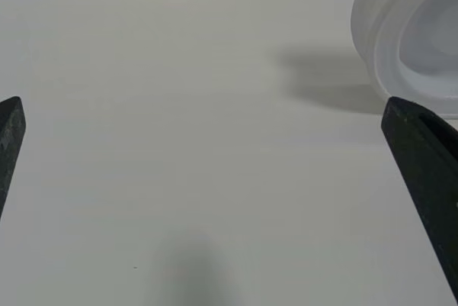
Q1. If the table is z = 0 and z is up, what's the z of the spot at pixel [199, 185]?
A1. 0.0 centimeters

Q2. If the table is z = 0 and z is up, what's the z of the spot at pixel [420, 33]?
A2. 5.4 centimeters

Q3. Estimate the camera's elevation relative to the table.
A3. 18.7 centimeters

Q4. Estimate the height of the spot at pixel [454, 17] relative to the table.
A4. 6.2 centimeters

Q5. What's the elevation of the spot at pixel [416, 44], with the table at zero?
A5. 4.8 centimeters

